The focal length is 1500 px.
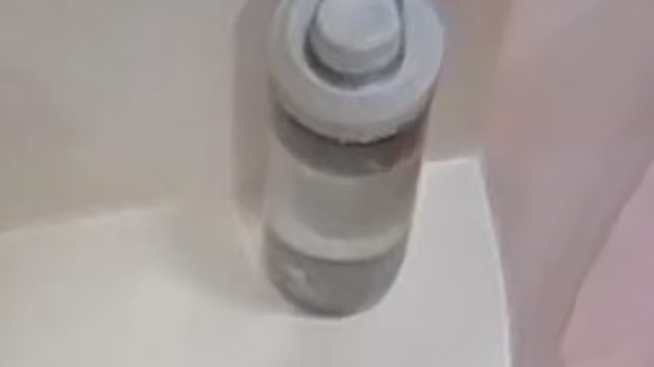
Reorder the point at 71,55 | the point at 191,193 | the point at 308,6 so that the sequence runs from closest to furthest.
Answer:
the point at 308,6, the point at 71,55, the point at 191,193

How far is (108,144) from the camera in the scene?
73.4cm

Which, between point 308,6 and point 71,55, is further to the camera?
point 71,55

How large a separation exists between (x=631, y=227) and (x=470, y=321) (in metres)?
0.270

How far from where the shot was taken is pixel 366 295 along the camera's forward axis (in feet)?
2.392

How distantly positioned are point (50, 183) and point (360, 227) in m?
0.155

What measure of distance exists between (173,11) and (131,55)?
3.1 centimetres

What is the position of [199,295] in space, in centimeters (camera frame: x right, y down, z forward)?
(-6.3, 5.5, 73.5)

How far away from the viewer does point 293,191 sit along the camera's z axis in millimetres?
723

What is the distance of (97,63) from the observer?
695mm

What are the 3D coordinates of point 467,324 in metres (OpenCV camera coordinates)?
(0.068, 0.068, 0.723)

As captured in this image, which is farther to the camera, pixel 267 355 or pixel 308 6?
pixel 267 355

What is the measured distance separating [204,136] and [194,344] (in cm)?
10.4

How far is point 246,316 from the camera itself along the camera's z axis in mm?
733

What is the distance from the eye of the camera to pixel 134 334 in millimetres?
727

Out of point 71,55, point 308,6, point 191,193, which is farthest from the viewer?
point 191,193

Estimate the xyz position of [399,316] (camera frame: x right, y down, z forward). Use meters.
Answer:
(0.035, 0.065, 0.729)

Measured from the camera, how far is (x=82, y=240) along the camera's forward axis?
750 millimetres

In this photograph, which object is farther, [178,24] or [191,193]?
[191,193]

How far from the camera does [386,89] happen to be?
596 mm

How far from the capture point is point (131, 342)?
2.384 ft

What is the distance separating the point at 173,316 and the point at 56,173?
92mm

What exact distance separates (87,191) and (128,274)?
0.051m
